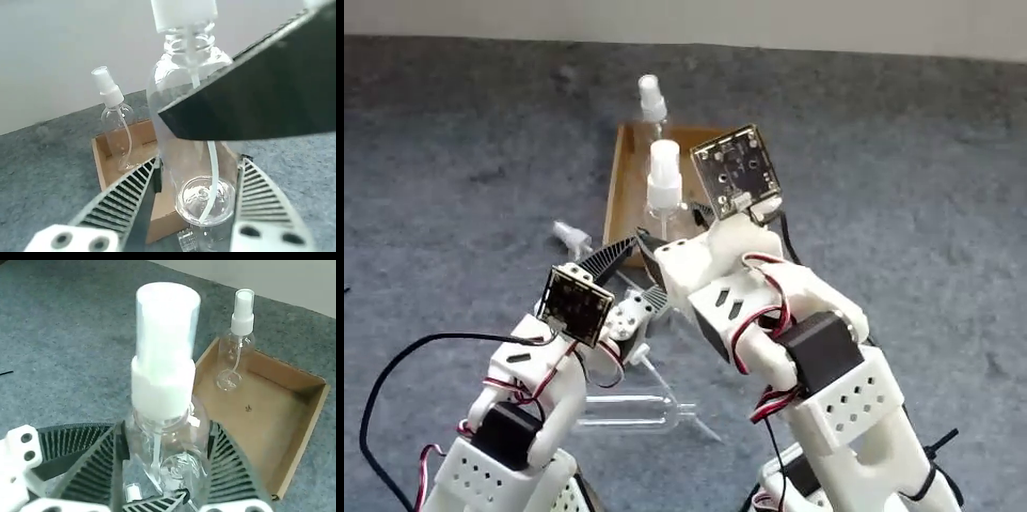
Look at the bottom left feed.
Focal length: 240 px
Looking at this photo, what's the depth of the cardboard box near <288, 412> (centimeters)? It's 31.3 centimeters away.
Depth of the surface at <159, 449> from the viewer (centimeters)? I'd say 10.8 centimeters.
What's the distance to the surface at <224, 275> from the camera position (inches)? I'd say 17.7 inches.
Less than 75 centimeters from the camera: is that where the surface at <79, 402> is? yes
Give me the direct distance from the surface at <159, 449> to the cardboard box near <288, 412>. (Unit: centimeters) Somewhere around 26.0 centimeters.
